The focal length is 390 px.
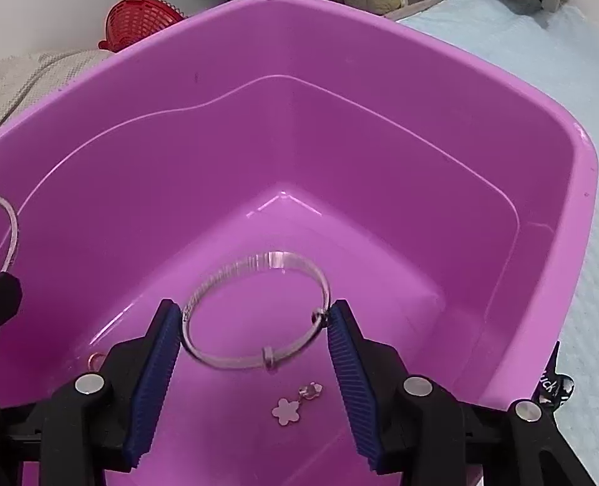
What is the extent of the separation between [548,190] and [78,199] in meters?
0.276

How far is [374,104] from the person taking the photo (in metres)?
0.245

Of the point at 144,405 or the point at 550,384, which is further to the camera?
the point at 550,384

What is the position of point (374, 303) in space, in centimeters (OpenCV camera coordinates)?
(6.1, 4.9, 30.4)

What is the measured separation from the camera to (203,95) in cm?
24.8

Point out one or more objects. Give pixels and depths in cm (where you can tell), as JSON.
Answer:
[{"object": "thinner silver bracelet", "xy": [252, 263]}, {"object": "pale flower-shaped charm", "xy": [287, 411], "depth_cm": 25.4}]

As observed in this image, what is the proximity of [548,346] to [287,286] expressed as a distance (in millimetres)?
232

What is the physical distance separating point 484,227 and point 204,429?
236mm

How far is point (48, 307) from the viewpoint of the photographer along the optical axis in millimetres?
234

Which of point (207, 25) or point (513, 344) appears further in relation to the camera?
point (207, 25)

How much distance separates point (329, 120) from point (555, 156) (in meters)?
0.170

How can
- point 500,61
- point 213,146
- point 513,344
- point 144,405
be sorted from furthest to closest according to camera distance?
point 500,61
point 213,146
point 513,344
point 144,405

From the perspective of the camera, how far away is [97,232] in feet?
0.791

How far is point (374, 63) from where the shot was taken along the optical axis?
0.734ft

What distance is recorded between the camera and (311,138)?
1.003ft

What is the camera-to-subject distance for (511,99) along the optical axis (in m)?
0.174

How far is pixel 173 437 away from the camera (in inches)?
9.56

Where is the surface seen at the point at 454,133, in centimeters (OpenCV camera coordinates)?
(9.6, -6.5, 21.5)
